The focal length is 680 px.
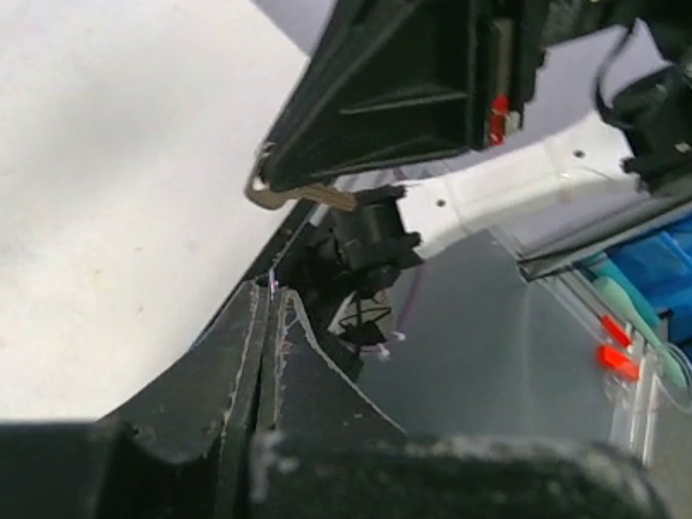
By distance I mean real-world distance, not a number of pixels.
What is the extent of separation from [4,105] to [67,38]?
0.11m

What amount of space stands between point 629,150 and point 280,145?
396mm

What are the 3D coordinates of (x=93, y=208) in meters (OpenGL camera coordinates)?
(-0.228, 0.046, -0.594)

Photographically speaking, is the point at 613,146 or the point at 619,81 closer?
the point at 613,146

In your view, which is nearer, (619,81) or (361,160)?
(361,160)

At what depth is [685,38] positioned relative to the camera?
31.7 centimetres

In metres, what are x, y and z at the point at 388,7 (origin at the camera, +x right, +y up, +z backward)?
(0.015, 0.087, -0.231)

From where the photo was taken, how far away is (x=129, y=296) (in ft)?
1.93

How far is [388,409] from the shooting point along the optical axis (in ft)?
2.37

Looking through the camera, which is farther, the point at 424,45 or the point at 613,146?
the point at 613,146

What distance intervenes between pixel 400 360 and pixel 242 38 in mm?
417

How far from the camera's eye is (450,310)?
0.84 m

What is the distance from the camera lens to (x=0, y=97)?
0.58 m

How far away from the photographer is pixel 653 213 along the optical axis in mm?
832

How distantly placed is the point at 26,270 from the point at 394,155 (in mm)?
399

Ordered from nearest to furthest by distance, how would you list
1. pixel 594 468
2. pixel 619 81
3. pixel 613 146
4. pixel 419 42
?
1. pixel 594 468
2. pixel 419 42
3. pixel 613 146
4. pixel 619 81

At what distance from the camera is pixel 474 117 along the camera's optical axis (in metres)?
0.26

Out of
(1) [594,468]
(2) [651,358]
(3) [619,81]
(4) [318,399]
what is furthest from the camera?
(2) [651,358]

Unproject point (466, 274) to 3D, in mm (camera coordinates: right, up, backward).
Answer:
(152, -18, -880)

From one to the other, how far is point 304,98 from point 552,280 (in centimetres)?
80.9

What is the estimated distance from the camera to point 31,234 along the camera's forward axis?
551 mm

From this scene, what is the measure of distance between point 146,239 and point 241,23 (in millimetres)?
327

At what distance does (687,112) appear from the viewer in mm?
519
